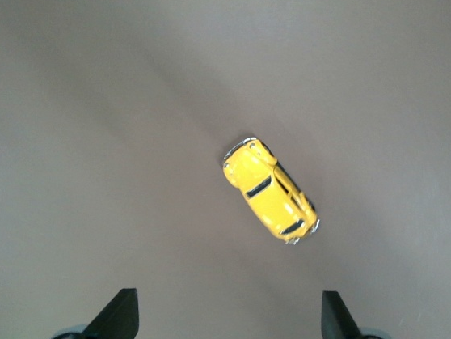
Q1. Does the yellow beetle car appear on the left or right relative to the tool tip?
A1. right

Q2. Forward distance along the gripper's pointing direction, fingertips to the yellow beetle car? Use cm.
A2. 12.5 centimeters

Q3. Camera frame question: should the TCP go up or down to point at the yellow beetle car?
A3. up

